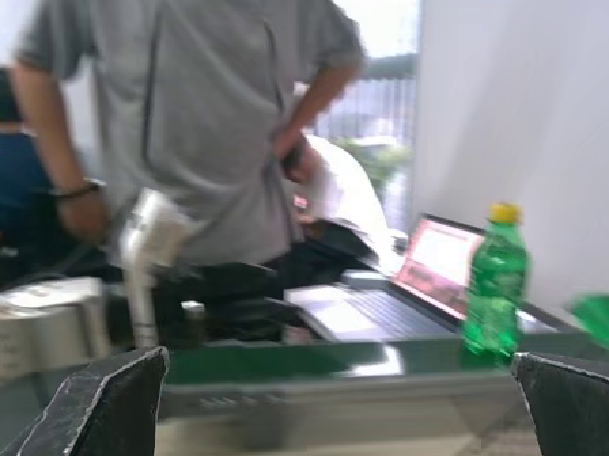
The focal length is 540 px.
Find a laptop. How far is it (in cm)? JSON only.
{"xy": [420, 303], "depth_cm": 127.3}
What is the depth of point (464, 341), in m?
0.60
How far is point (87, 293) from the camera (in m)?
0.36
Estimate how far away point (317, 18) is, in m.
0.96
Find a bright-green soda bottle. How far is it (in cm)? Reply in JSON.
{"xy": [502, 259], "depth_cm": 49.3}
